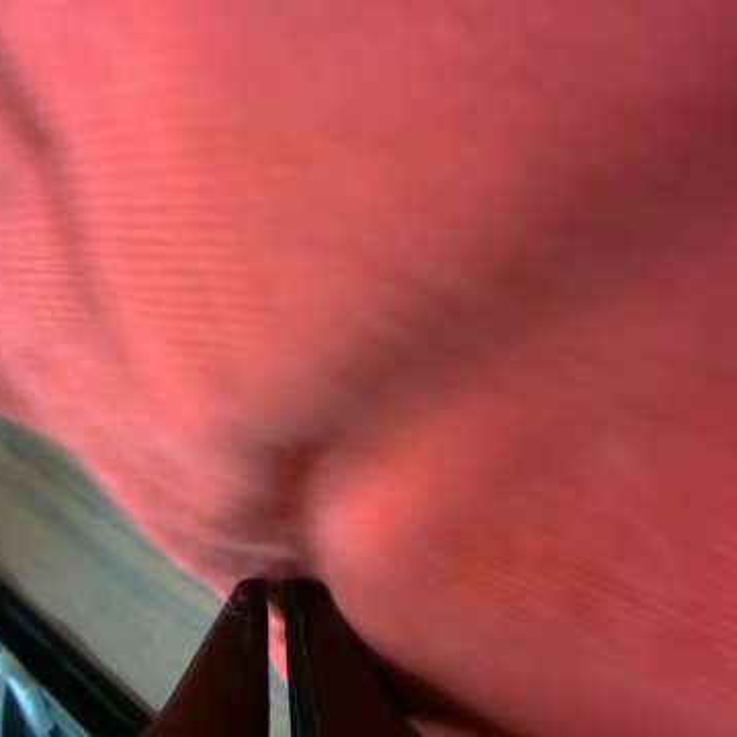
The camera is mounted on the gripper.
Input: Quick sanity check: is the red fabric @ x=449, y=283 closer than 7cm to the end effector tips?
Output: Yes
